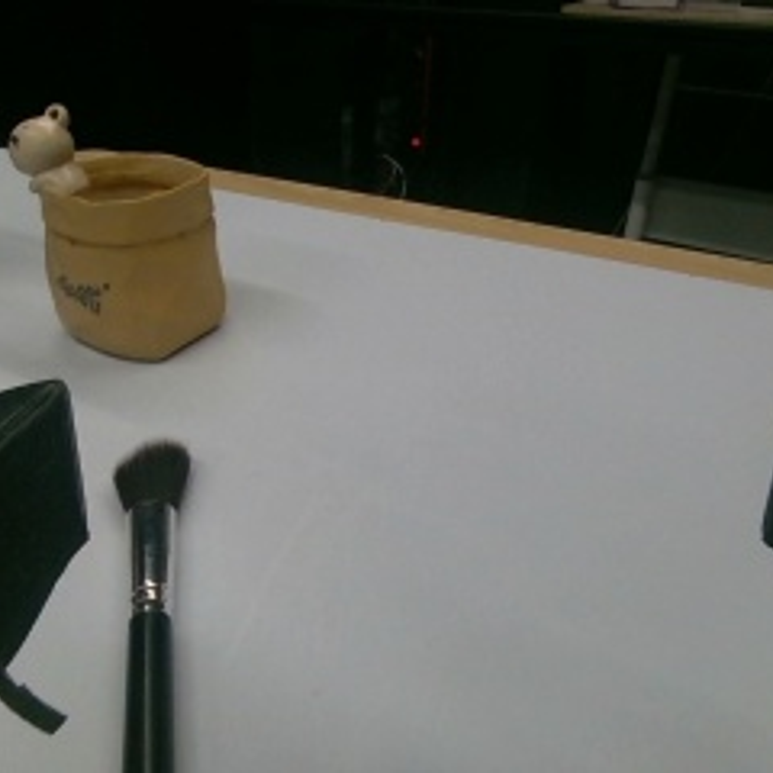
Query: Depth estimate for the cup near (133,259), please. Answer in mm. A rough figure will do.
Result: Roughly 298 millimetres.
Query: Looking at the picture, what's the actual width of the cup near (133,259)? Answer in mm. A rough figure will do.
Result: Roughly 77 millimetres.
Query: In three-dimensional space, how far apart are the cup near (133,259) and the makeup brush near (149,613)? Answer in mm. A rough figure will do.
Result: Roughly 162 millimetres.
